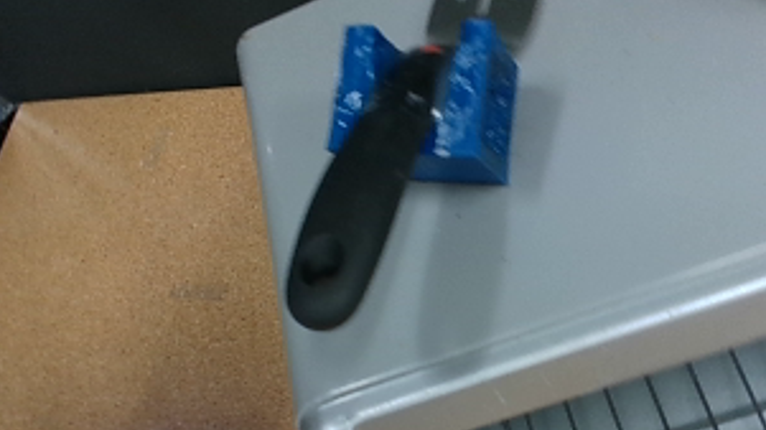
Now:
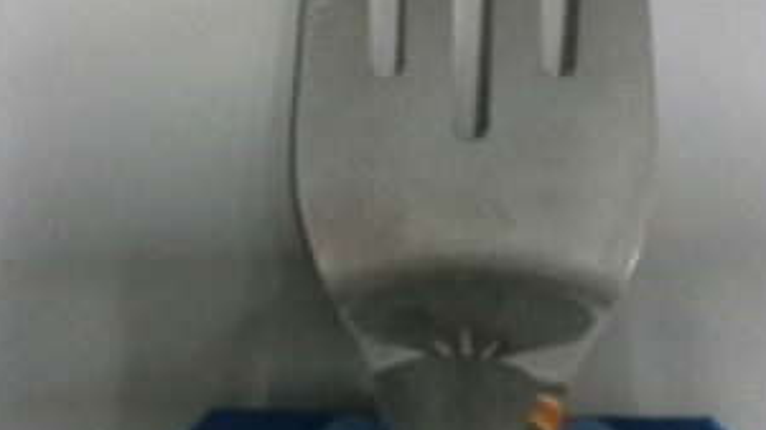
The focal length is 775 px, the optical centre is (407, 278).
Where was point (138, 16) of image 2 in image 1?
[382, 0]
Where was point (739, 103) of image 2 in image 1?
[567, 6]
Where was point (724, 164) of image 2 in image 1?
[558, 23]
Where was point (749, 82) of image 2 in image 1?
[571, 0]
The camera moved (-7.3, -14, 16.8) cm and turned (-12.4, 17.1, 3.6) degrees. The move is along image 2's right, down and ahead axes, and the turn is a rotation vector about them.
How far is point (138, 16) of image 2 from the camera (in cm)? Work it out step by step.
Match in image 1: (382, 0)
Lens distortion: small
Without the rotation = (382, 0) rotated by (12.4, -17.1, -3.6) degrees = (95, -226)
Disparity in y = -226 - 16 = -242 px
Pixels from centre = -226 - 278 = -504 px
Depth = (focal length * move down - pixels from centre * move ahead) / disparity = (775 * (-14) - (-504) * 16.8) / (-242) = (-10850 - (-8467.2)) / (-242) = -2382.8 / (-242) = 9.8 cm
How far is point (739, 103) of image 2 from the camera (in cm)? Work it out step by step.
Match in image 1: (567, 6)
Lens distortion: small
Without the rotation = (567, 6) rotated by (12.4, -17.1, -3.6) degrees = (312, -200)
Disparity in x = 312 - 739 = -427 px
Pixels from centre = 312 - 407 = -95 px
Depth = (focal length * move right - pixels from centre * move ahead) / disparity = (775 * (-7.3) - (-95) * 16.8) / (-427) = (-5657.5 - (-1596)) / (-427) = -4061.5 / (-427) = 9.5 cm
